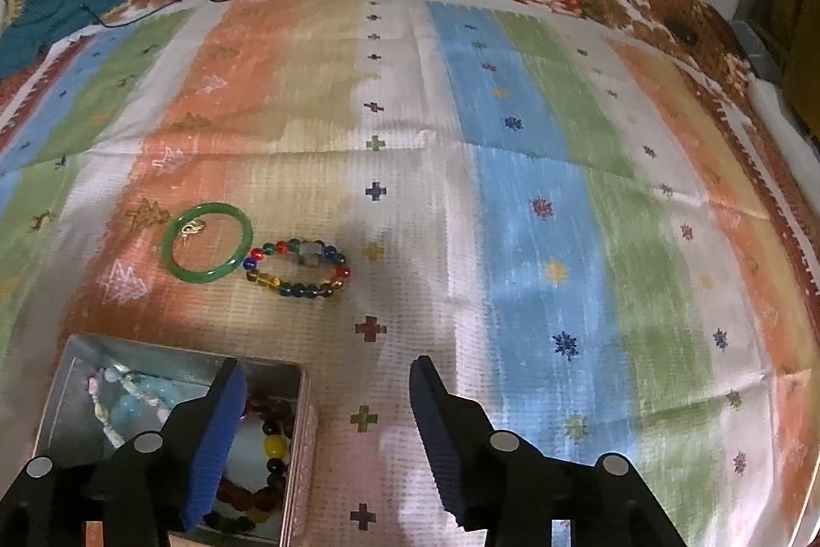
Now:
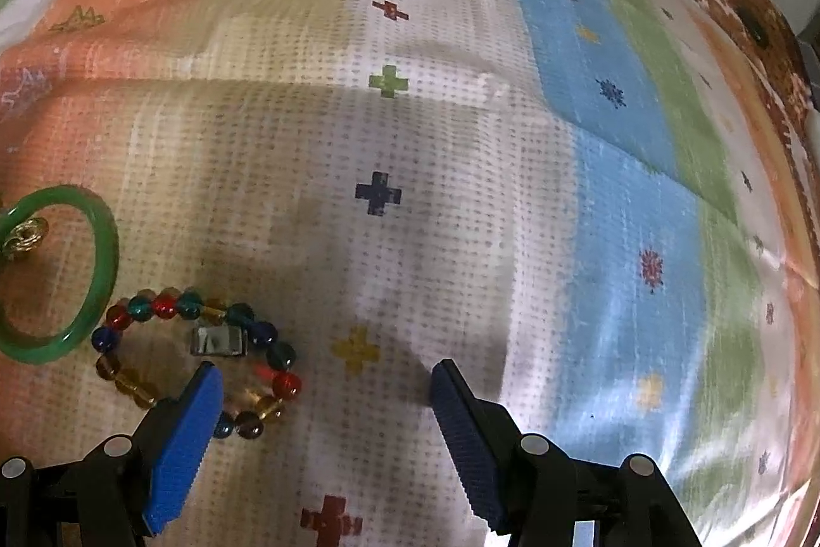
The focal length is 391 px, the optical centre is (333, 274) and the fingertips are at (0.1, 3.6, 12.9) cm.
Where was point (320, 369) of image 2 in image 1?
[357, 262]
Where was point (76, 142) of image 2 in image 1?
[217, 183]
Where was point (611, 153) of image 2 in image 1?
[502, 153]
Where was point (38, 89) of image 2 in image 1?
[179, 158]
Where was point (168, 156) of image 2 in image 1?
[273, 187]
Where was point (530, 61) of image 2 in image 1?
[455, 119]
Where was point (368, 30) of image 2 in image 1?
[363, 119]
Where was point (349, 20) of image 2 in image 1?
[353, 115]
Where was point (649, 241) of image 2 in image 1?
[537, 194]
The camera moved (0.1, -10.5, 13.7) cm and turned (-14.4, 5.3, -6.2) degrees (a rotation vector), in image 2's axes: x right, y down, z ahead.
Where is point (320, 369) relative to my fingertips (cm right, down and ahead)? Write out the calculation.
Same point in image 1: (357, 262)
Lens distortion: small
Without the rotation = (357, 262) rotated by (14.4, -5.3, 6.2) degrees = (328, 162)
Shift in y = 162 - 369 = -207 px
Pixels from centre = 162 - 274 = -112 px
Depth = (focal length · move down - pixels from centre · move ahead) / shift = (391 · (-10.5) - (-112) · 13.7) / (-207) = (-4105.5 - (-1534.4)) / (-207) = -2571.1 / (-207) = 12.4 cm
Right of the camera = (x - centre x) · depth / focal length = (320 - 333) · 12.4 / 391 = -0.4 cm
Down from the camera = (y - centre y) · depth / focal length = (369 - 274) · 12.4 / 391 = 3.0 cm
From the fingertips = (right, down, depth) - fingertips = (-0.4, 3.0, 12.4) - (0.1, 3.6, 12.9) = (-0.5, -0.6, -0.5) cm
Between the fingers? yes
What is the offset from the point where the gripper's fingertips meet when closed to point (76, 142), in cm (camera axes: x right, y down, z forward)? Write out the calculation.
Same point in image 1: (217, 183)
Lens distortion: too large to triangulate
Depth ≈ 13.7 cm
Right of the camera ≈ -11.2 cm
Down from the camera ≈ -5.8 cm
From the fingertips = (right, down, depth) - fingertips = (-11.2, -5.8, 13.7) - (0.1, 3.6, 12.9) = (-11.3, -9.4, 0.8) cm
Between the fingers? no
